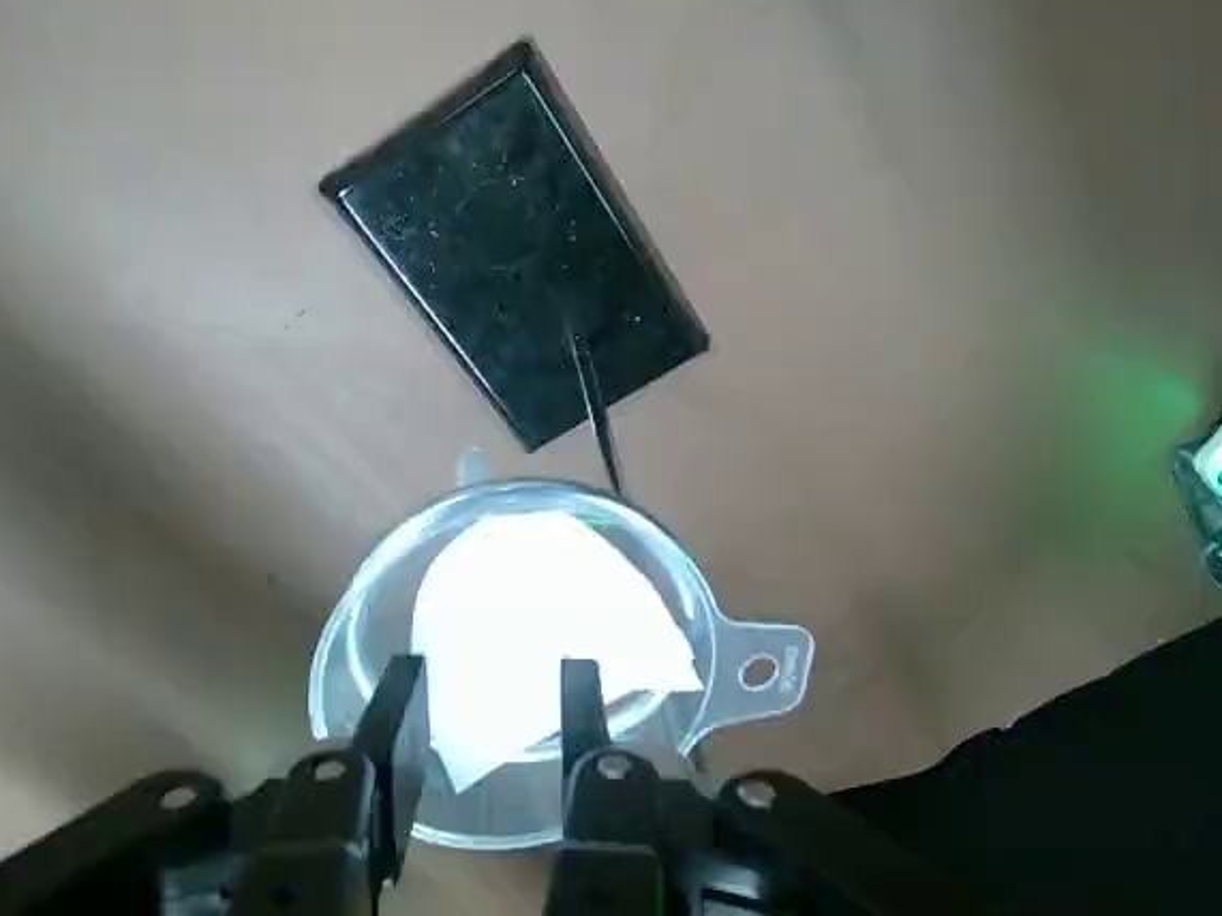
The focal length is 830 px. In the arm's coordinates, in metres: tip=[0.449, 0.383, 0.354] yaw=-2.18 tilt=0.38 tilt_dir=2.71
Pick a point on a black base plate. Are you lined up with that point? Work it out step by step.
Black base plate: pixel (486, 204)
Going straight down, the gripper lands at: (497, 655)
Gap right in the image ≈ 0.001 m
Gap up in the image ≈ 0.007 m
Image right, in the arm's axes = (cos(yaw), sin(yaw)) = (cos(-2.18), sin(-2.18)) = (-0.572, -0.820)
Image up, in the arm's axes = (-sin(yaw), cos(yaw)) = (0.820, -0.572)
Move = gap right × image right + gap up × image up = 0.001 × (-0.572, -0.820) + 0.007 × (0.820, -0.572) = (0.005, -0.005) m
Goal = tip + move = (0.449, 0.383) + (0.005, -0.005) = (0.454, 0.378) m
Length of the move = √(0.005² + (-0.005)²) = 0.007 m
Lined up (within 0.02 m)? 0.007 < 0.02, so yes
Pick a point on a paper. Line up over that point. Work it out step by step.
Paper: pixel (529, 589)
Going straight down, the gripper lands at: (497, 655)
Gap right in the image ≈ 0.007 m
Gap up in the image ≈ 0.011 m
Image right, in the arm's axes = (cos(yaw), sin(yaw)) = (cos(-2.18), sin(-2.18)) = (-0.572, -0.820)
Image up, in the arm's axes = (-sin(yaw), cos(yaw)) = (0.820, -0.572)
Move = gap right × image right + gap up × image up = 0.007 × (-0.572, -0.820) + 0.011 × (0.820, -0.572) = (0.005, -0.012) m
Goal = tip + move = (0.449, 0.383) + (0.005, -0.012) = (0.454, 0.371) m
Length of the move = √(0.005² + (-0.012)²) = 0.013 m
Lined up already (within 0.02 m)? 0.013 < 0.02, so yes
